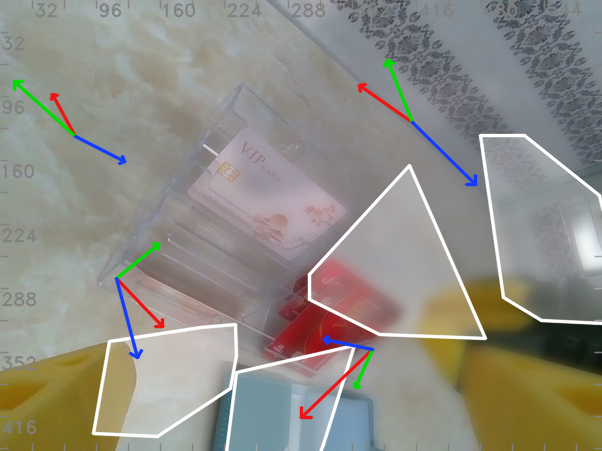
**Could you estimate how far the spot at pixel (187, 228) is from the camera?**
26.3cm

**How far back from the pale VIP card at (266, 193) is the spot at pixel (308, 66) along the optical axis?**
22.8cm

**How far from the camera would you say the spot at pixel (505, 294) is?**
22.4cm

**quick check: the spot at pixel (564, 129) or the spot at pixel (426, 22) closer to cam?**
the spot at pixel (426, 22)

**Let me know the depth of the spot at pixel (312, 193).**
22.8cm

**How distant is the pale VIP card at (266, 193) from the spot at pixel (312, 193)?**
2.8cm

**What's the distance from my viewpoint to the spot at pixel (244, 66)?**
36.7cm

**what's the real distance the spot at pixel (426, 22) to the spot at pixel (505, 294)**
42.4cm

